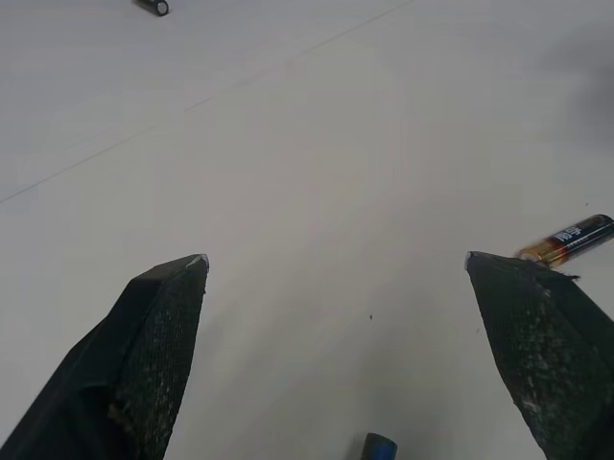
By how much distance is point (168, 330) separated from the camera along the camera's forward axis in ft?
0.241

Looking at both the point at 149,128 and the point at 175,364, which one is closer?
the point at 175,364

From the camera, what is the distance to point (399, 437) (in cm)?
12.7

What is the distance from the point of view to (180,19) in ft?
1.089

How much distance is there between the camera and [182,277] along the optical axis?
0.276ft

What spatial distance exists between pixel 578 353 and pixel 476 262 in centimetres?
3.9

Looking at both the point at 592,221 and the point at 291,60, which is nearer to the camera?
the point at 592,221

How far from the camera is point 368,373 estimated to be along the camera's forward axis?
0.142 meters

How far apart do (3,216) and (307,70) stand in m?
0.211

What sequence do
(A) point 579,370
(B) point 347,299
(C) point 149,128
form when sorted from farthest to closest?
(C) point 149,128
(B) point 347,299
(A) point 579,370

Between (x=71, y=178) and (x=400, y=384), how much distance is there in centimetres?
20.2

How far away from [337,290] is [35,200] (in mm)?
169

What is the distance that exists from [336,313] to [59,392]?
11.4cm

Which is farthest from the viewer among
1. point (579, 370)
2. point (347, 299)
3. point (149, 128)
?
point (149, 128)

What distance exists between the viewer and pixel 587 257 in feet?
0.610

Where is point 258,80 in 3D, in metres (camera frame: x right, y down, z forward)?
(-0.036, -0.108, 0.272)

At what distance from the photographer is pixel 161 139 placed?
23.2 cm

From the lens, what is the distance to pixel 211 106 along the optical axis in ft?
0.827

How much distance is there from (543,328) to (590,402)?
0.045ft

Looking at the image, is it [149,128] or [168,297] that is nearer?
[168,297]

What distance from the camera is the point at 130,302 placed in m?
0.069

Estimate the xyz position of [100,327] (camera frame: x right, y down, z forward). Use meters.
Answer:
(-0.035, 0.016, 0.064)

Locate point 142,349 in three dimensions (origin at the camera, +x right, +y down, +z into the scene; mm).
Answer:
(-27, 20, 62)
